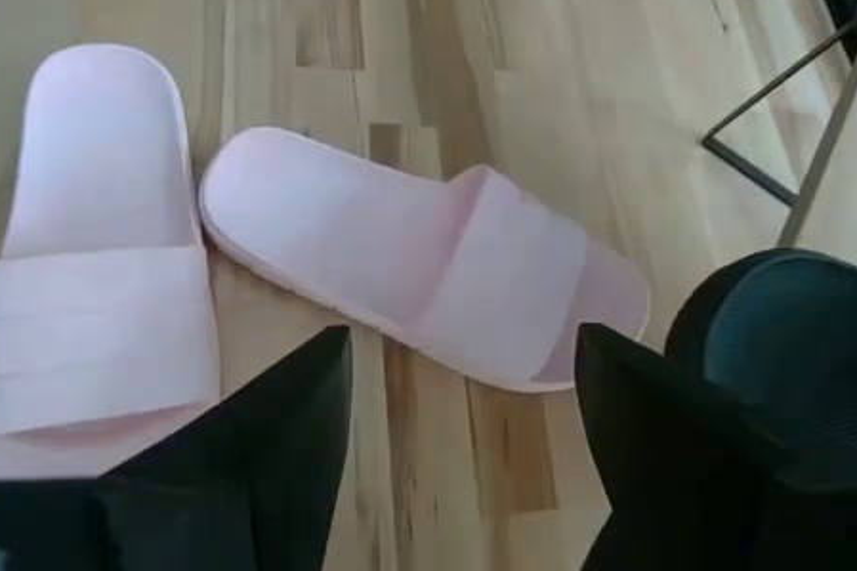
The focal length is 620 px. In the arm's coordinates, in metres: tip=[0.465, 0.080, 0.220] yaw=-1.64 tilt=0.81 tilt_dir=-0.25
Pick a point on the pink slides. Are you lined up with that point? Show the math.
Pink slides: pixel (422, 272)
Where the gripper would land if lowered vertically: (353, 463)
Offset right in the image ≈ 0.028 m
Offset up in the image ≈ 0.090 m
Image right, in the arm's axes = (cos(yaw), sin(yaw)) = (cos(-1.64), sin(-1.64)) = (-0.069, -0.998)
Image up, in the arm's axes = (-sin(yaw), cos(yaw)) = (0.998, -0.069)
Move = offset right * image right + offset up * image up = 0.028 * (-0.069, -0.998) + 0.090 * (0.998, -0.069) = (0.088, -0.034) m
Target = tip + move = (0.465, 0.080) + (0.088, -0.034) = (0.553, 0.046) m
Distance to move = sqrt(0.088^2 + (-0.034)^2) = 0.094 m
Lined up (within 0.02 m)? 0.094 >= 0.02, so no
